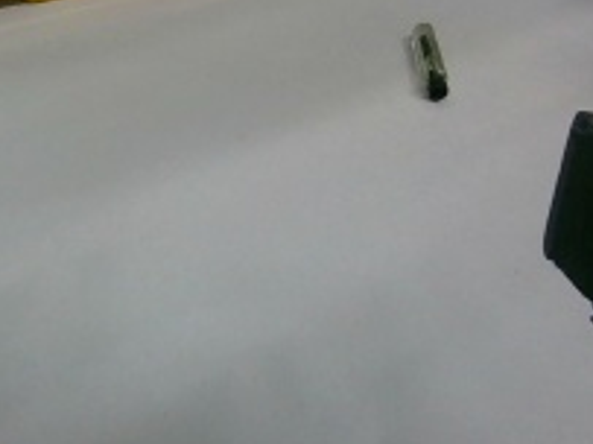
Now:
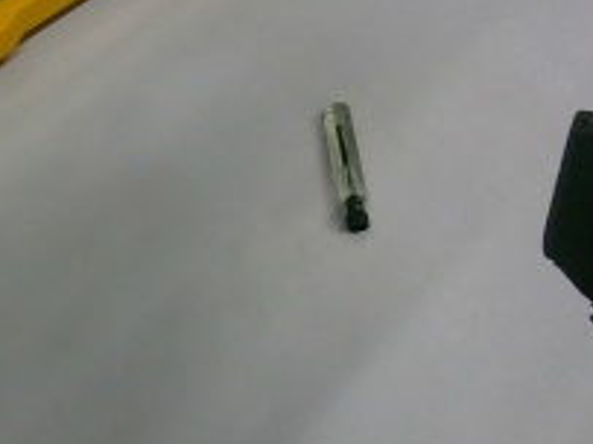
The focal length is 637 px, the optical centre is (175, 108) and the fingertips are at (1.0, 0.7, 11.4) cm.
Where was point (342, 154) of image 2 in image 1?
[425, 52]
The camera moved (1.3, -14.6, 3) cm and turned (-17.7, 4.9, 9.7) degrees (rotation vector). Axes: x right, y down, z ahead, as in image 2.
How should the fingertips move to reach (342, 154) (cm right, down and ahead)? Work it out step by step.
Match in image 1: (425, 52)
Lens distortion: small
Corrected for the turn = (425, 52) rotated by (17.7, -4.9, -9.7) degrees = (352, -194)
Disparity in y = -194 - 154 = -348 px
Pixels from centre = -194 - 108 = -302 px
Depth = (focal length * move down - pixels from centre * move ahead) / disparity = (637 * (-14.6) - (-302) * 3) / (-348) = (-9300.2 - (-906)) / (-348) = -8394.2 / (-348) = 24.1 cm
Right of the camera = (x - centre x) * depth / focal length = (342 - 175) * 24.1 / 637 = 6.3 cm
Down from the camera = (y - centre y) * depth / focal length = (154 - 108) * 24.1 / 637 = 1.7 cm
Offset = (right, down, depth) - fingertips = (6.3, 1.7, 24.1) - (1.0, 0.7, 11.4) = (5.3, 1.0, 12.7) cm
Would the fingertips close on that exact spot? no
